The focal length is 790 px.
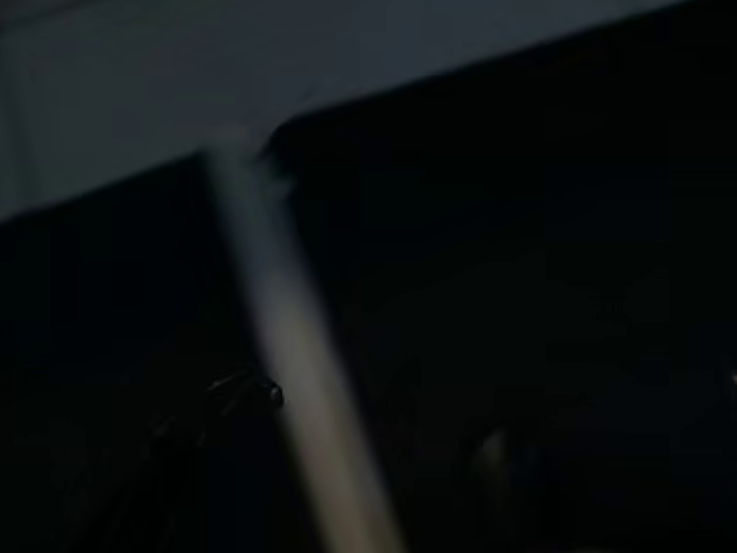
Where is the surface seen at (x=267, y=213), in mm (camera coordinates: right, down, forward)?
(-90, -56, 723)

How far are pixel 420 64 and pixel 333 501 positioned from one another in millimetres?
396

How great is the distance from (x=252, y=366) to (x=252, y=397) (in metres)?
0.622

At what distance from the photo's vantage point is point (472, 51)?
2.348 ft

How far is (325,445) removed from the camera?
688 millimetres

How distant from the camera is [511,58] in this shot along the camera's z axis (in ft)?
2.316

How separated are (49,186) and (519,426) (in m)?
0.496

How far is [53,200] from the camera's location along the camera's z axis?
777mm

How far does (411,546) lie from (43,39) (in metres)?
0.602

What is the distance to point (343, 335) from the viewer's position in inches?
27.41

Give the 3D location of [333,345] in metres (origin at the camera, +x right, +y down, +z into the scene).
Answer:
(-0.030, 0.060, 0.697)

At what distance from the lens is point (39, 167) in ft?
2.587

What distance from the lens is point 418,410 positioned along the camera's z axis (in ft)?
2.215

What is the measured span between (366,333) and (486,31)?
0.294 meters

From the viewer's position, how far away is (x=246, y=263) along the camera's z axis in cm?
72.1

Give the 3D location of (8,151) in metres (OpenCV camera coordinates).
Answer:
(-0.350, -0.121, 0.801)

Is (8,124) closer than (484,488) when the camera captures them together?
No

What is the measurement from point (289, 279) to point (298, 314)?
3.2 cm

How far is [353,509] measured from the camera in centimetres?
67.6
